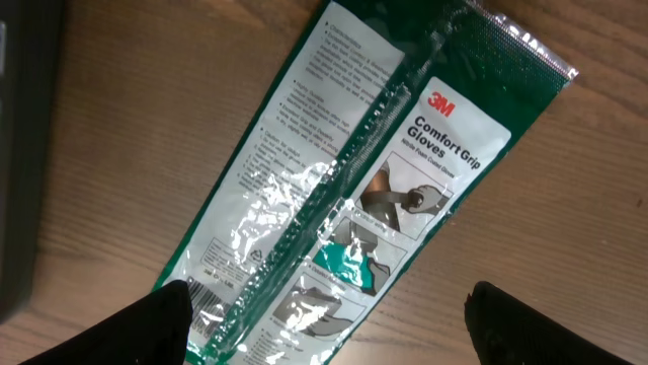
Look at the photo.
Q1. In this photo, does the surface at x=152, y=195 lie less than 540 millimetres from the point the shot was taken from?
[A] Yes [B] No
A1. [A] Yes

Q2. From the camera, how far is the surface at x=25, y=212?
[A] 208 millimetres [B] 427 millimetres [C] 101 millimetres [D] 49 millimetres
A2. [A] 208 millimetres

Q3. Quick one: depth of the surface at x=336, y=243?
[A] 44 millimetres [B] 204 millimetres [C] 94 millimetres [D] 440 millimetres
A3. [B] 204 millimetres

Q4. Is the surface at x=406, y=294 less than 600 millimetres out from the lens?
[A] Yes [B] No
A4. [A] Yes

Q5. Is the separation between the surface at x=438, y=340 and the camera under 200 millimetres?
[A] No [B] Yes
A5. [A] No

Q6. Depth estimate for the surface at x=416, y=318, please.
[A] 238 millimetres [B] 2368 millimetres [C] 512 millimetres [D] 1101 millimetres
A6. [A] 238 millimetres

